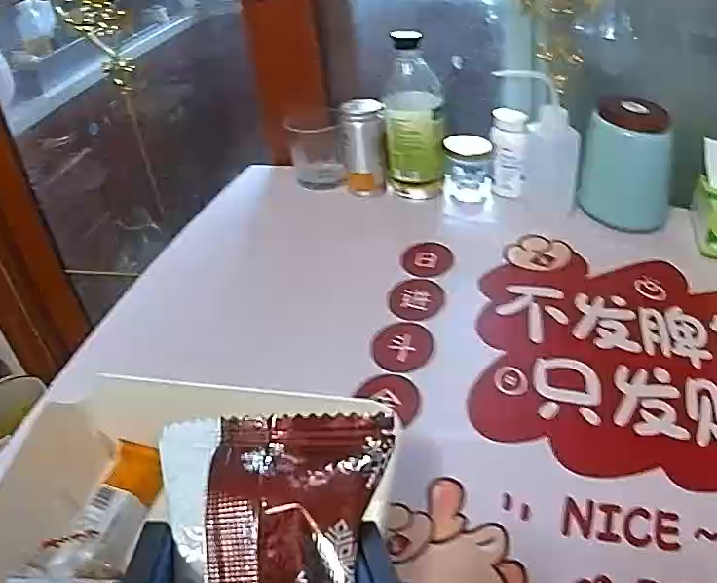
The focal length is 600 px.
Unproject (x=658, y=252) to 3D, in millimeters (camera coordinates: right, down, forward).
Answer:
(340, -54, 615)

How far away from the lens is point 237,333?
1.795 feet

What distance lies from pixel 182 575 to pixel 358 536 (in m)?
0.04

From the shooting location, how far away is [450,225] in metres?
0.67

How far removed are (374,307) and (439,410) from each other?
13.8 centimetres

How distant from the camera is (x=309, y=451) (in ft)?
0.39

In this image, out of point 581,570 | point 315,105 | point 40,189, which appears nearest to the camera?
point 581,570

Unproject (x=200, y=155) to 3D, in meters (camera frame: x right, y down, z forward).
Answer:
(-0.244, -0.221, 0.910)

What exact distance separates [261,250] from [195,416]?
29.8 centimetres

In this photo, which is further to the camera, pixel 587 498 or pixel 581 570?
pixel 587 498

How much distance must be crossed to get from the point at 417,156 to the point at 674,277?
12.57 inches

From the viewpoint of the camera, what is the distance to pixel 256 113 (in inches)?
32.85

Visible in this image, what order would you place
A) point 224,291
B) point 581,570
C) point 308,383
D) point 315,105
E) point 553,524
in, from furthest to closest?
point 315,105
point 224,291
point 308,383
point 553,524
point 581,570

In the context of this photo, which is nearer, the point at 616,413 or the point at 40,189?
the point at 616,413

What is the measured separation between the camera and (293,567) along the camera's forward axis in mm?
104

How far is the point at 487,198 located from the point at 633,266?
0.656 ft

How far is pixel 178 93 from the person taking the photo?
2.788 ft

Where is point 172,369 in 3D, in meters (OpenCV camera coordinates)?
(-0.166, 0.068, 0.514)

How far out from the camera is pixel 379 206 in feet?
2.35

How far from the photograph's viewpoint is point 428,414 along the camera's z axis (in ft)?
1.49

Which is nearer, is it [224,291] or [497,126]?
[224,291]

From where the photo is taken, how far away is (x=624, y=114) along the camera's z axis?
596mm

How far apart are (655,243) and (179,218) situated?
0.75 metres
